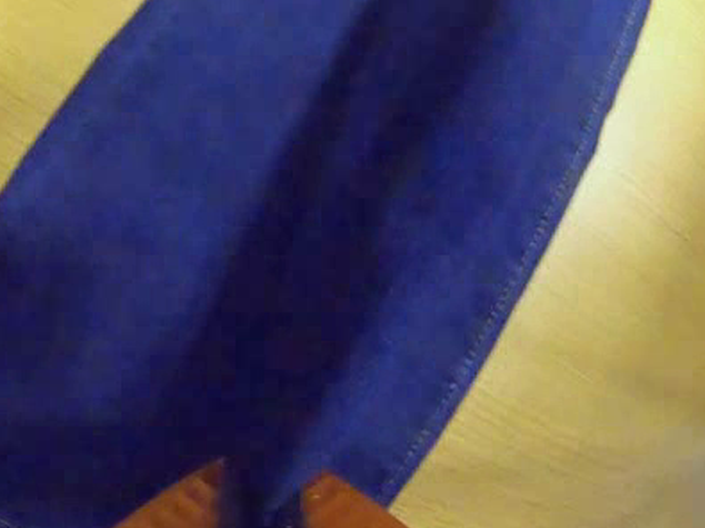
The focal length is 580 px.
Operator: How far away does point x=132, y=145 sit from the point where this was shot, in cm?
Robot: 17.8cm
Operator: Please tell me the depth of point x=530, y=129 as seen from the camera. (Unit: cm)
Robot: 20.3cm
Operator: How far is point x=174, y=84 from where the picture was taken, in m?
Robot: 0.180m
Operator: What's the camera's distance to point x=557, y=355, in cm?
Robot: 22.1cm
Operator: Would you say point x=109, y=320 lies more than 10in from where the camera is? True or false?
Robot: false
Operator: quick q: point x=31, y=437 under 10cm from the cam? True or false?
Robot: false
